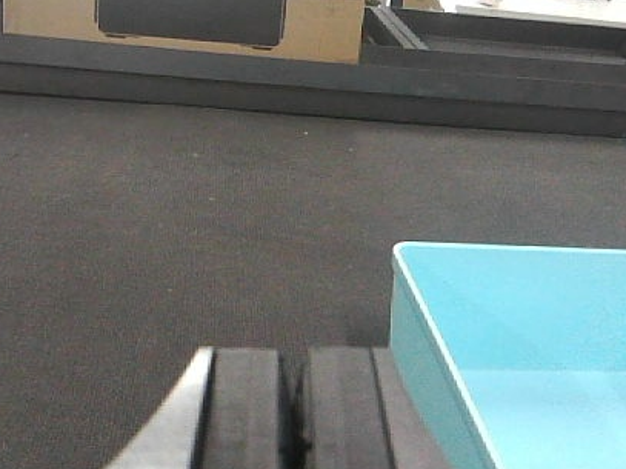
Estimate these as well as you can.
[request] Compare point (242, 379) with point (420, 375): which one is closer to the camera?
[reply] point (242, 379)
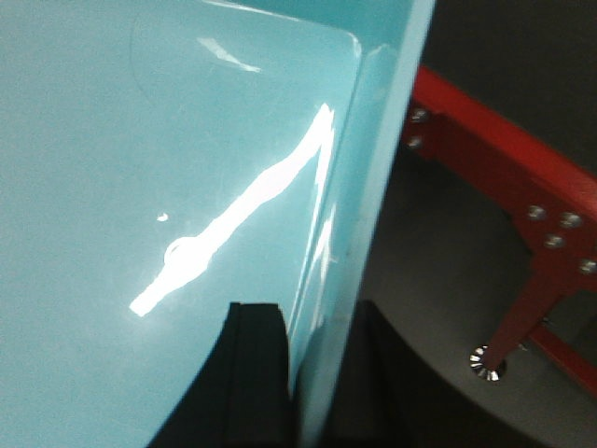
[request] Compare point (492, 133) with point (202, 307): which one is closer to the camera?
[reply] point (202, 307)
